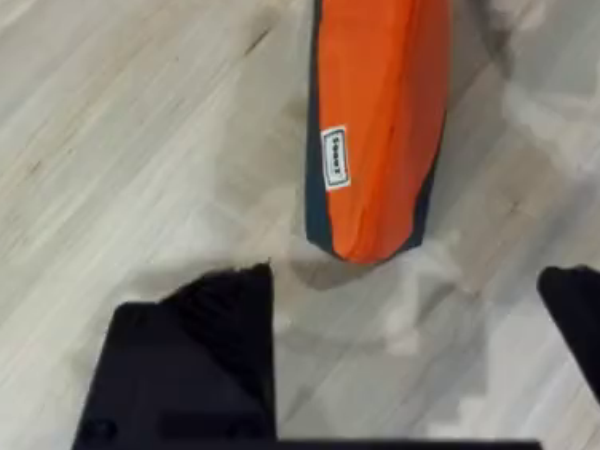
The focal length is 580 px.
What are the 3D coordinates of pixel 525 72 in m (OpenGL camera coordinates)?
(0.160, 0.108, -0.423)

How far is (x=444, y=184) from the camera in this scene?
404 millimetres

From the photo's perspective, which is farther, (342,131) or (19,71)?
(19,71)

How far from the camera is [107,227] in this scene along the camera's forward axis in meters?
0.382

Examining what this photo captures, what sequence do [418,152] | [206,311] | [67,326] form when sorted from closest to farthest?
[206,311]
[418,152]
[67,326]

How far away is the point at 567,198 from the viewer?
41.0 centimetres

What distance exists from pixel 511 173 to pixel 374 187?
0.487ft

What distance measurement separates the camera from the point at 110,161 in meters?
0.389

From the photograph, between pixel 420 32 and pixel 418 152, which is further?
pixel 418 152

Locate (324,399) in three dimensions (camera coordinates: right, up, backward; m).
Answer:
(0.016, -0.113, -0.374)

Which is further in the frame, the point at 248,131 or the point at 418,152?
the point at 248,131

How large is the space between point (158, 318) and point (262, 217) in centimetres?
23.7

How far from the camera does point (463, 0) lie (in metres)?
0.428

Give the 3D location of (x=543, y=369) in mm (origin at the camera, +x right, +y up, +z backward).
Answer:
(160, -95, -388)

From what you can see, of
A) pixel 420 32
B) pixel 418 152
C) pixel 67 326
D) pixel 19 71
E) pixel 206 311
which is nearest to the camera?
pixel 206 311

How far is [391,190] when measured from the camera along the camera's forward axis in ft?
1.031

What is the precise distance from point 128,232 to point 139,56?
0.124 meters

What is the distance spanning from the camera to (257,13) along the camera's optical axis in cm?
41.5

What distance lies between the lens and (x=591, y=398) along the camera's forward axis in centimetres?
38.7

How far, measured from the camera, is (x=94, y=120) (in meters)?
0.393

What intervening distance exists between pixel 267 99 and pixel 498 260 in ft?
0.631

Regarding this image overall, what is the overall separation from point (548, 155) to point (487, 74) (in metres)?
0.071

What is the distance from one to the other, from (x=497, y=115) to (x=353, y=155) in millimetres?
154
